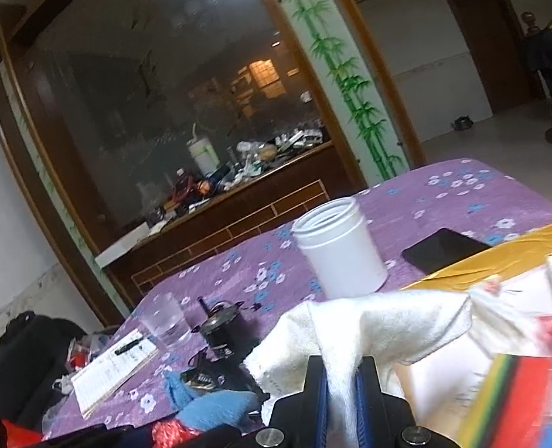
<question>I need to know which of the spot at (150, 63) and the spot at (369, 383) is farther from the camera.</question>
<answer>the spot at (150, 63)</answer>
<question>The spot at (235, 307) is how far from the camera? Report lengths in inches. Roughly is fine.</question>
<answer>approx. 17 in</answer>
<question>From the camera's viewpoint, is the spot at (61, 267) closer in than the spot at (221, 372)? Answer yes or no.</question>
<answer>no</answer>
<question>Distance of the spot at (473, 297) from the lens? Report lengths in inches. Roughly is fine.</question>
<answer>approx. 9 in</answer>
